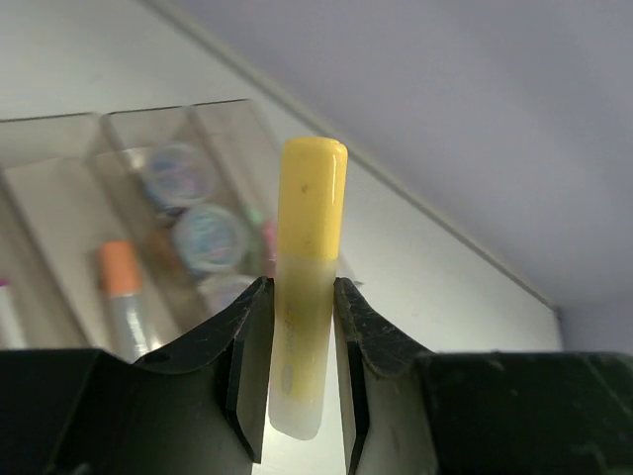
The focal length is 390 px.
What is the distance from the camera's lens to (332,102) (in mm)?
554

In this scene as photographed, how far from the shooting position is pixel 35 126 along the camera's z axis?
0.267 meters

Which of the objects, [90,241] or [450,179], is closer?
[90,241]

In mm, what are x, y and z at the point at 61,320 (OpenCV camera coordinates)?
(-186, 56, 276)

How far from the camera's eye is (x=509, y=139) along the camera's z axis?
1.825ft

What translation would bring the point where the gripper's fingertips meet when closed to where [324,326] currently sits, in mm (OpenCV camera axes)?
(8, 16, 1)

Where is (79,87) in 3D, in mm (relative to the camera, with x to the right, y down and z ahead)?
(-222, -144, 354)

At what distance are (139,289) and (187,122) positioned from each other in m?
0.153

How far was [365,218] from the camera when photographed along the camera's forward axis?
54.7cm

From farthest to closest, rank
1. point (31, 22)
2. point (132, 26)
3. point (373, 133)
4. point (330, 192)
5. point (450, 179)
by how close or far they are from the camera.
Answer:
point (450, 179), point (373, 133), point (132, 26), point (31, 22), point (330, 192)

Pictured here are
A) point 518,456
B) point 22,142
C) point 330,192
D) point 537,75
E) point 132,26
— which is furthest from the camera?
point 537,75

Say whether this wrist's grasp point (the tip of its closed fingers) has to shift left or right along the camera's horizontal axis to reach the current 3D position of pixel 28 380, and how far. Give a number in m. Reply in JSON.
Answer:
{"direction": "left", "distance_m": 0.019}

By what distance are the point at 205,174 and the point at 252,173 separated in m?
0.106

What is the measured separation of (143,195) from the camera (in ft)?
0.988

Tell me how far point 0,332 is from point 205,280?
135mm

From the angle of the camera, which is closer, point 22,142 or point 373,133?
point 22,142

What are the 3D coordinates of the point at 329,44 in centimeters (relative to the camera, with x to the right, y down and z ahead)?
(1.3, -25.2, 48.6)

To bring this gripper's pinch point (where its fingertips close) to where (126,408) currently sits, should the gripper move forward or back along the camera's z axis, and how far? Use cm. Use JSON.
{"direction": "back", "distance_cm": 10.5}

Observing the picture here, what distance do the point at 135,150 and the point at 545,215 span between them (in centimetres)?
64.7

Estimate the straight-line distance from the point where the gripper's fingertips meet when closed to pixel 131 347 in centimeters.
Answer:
21.4

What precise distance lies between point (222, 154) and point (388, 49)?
24.8 cm

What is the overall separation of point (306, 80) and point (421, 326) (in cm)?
37.5

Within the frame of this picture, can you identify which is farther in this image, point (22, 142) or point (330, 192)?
point (22, 142)

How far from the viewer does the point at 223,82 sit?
47.3cm

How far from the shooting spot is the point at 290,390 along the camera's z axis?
15.4cm

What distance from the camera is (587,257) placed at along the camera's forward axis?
2.426 feet

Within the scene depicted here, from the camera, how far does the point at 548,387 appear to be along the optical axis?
3.2 centimetres
